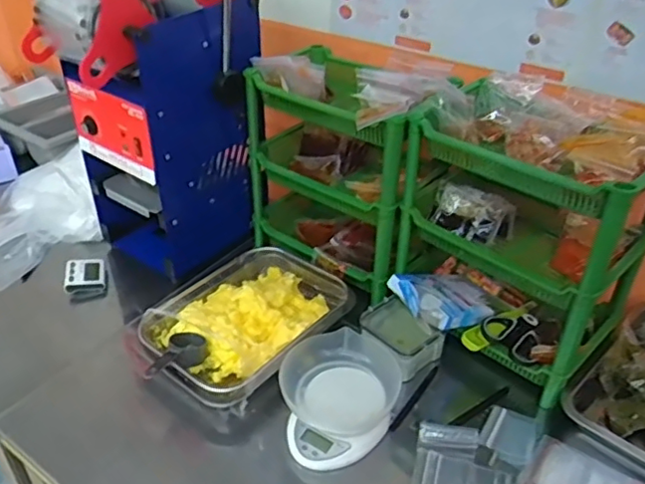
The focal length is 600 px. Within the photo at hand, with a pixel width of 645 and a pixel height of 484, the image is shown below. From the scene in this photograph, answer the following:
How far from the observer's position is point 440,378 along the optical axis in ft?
3.17

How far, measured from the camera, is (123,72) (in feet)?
2.76

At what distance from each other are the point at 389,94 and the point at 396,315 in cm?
33.1

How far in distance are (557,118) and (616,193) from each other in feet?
0.54

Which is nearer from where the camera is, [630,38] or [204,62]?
[630,38]

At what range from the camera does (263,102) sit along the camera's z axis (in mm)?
962

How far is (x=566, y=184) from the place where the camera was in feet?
2.18

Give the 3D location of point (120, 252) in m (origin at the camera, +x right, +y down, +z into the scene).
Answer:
(-0.389, 0.020, 1.143)

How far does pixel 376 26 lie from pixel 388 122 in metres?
0.33

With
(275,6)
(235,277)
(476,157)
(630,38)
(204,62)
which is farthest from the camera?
(275,6)

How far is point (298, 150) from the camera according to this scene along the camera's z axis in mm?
1089

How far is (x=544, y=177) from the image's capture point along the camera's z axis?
687 mm

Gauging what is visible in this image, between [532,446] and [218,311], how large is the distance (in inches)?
18.62

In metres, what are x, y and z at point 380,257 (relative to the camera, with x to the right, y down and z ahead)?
(0.092, 0.024, 0.944)

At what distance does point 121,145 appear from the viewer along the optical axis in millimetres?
928

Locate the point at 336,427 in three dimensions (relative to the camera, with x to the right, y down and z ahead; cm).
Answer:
(1.8, 23.7, 76.4)

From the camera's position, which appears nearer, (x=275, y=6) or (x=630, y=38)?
(x=630, y=38)

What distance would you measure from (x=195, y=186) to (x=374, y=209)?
0.31m

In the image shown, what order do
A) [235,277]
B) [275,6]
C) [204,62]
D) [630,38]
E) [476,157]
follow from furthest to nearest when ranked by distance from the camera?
[275,6], [235,277], [204,62], [630,38], [476,157]

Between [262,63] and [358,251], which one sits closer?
[262,63]

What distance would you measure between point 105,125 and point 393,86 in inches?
17.87

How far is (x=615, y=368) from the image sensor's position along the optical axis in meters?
0.85

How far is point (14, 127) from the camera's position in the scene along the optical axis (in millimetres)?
1333
